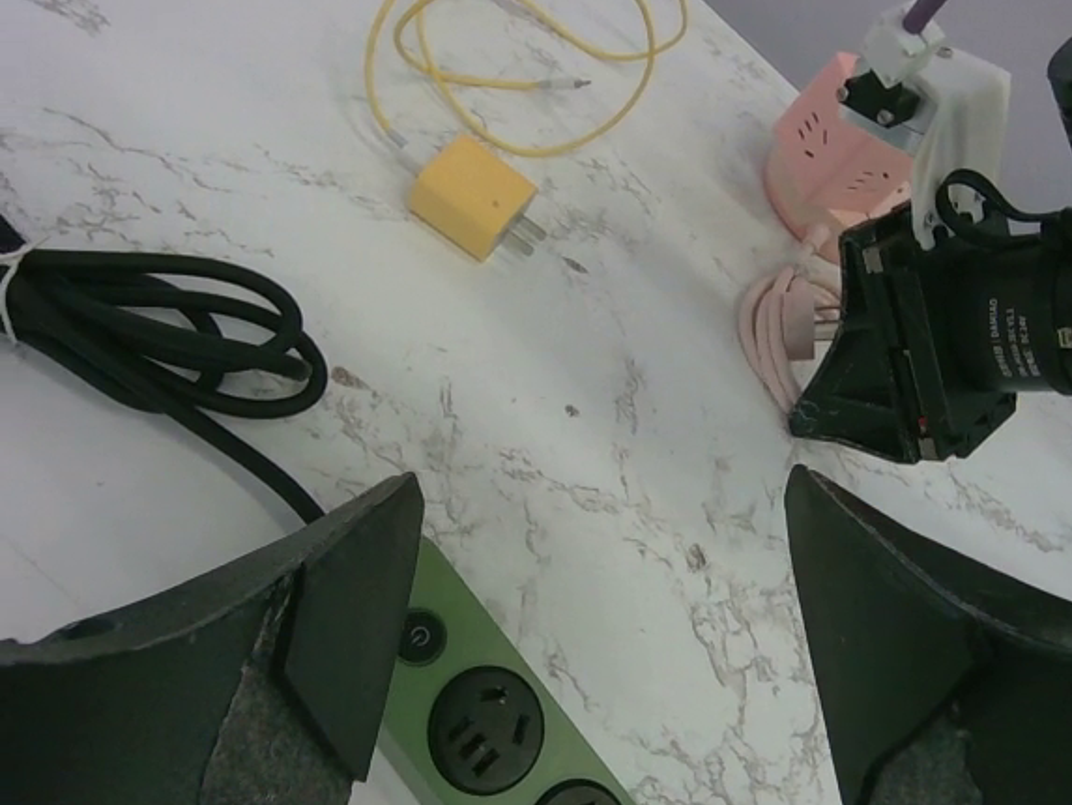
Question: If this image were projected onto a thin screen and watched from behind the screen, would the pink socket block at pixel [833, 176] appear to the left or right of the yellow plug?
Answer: Left.

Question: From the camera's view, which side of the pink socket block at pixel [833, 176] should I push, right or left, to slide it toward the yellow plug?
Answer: Right.

